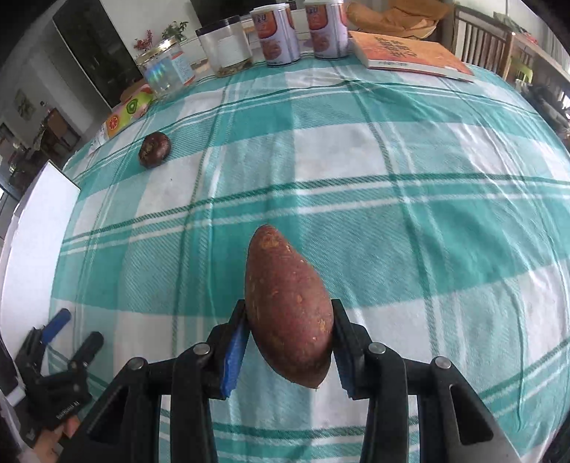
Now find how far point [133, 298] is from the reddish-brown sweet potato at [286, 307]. 0.16 m
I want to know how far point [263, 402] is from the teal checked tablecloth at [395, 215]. 0.15 m
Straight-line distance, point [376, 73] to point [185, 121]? 0.29 m
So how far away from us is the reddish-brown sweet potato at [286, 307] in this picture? 0.09 m
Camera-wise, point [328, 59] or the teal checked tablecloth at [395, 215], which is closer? the teal checked tablecloth at [395, 215]
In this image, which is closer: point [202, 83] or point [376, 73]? point [376, 73]
